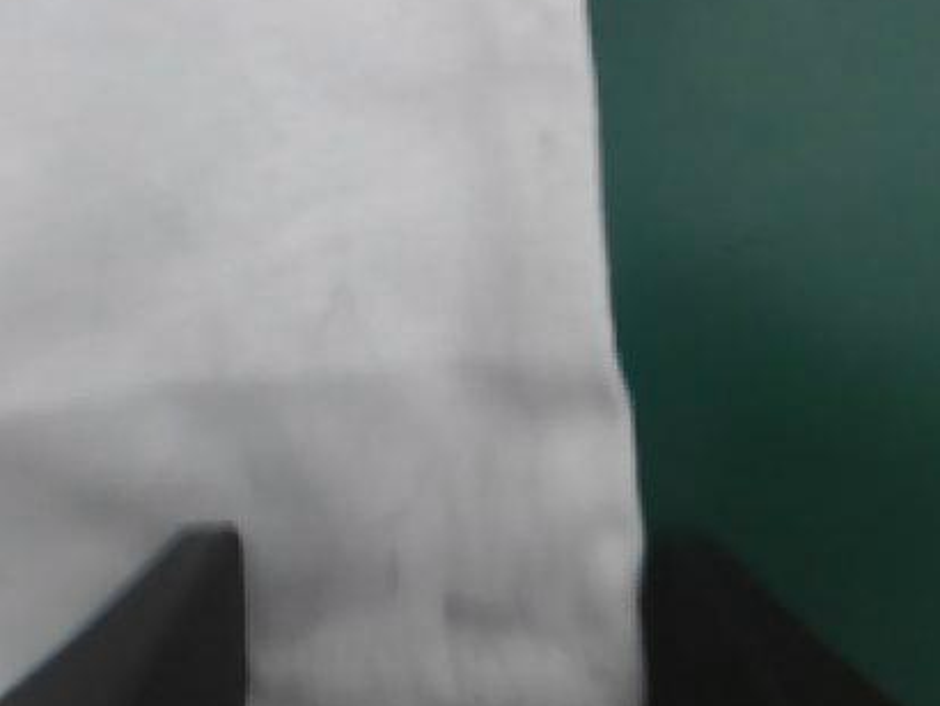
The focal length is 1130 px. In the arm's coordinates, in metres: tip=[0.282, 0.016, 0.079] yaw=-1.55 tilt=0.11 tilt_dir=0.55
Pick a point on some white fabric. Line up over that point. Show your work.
White fabric: pixel (150, 157)
Going straight down, the gripper lands at: (448, 613)
Gap right in the image: about -0.030 m
Gap up in the image: about 0.049 m
Image right, in the arm's axes = (cos(yaw), sin(yaw)) = (cos(-1.55), sin(-1.55)) = (0.021, -1.000)
Image up, in the arm's axes = (-sin(yaw), cos(yaw)) = (1.000, 0.021)
Move = gap right * image right + gap up * image up = -0.030 * (0.021, -1.000) + 0.049 * (1.000, 0.021) = (0.048, 0.031) m
Goal = tip + move = (0.282, 0.016) + (0.048, 0.031) = (0.330, 0.047) m
Length of the move = sqrt(0.048^2 + 0.031^2) = 0.057 m
Already lined up (within 0.02 m)? 0.057 >= 0.02, so no
